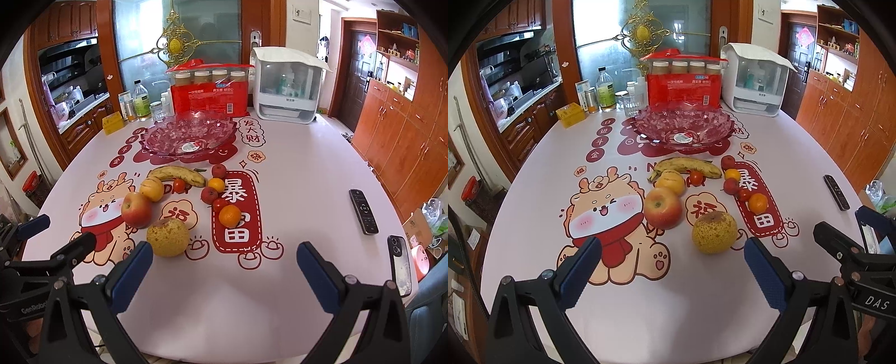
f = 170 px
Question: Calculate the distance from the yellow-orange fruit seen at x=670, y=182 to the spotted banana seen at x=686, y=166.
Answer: 8 cm

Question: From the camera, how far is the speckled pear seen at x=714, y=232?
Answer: 23 cm

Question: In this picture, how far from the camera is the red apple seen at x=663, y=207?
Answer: 27 cm

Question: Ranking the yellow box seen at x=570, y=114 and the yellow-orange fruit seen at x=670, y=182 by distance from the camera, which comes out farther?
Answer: the yellow box

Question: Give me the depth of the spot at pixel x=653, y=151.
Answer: 44 cm

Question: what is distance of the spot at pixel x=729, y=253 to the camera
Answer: 27 cm

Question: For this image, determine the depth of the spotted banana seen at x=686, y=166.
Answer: 37 cm

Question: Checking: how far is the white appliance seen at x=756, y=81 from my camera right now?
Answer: 52 cm

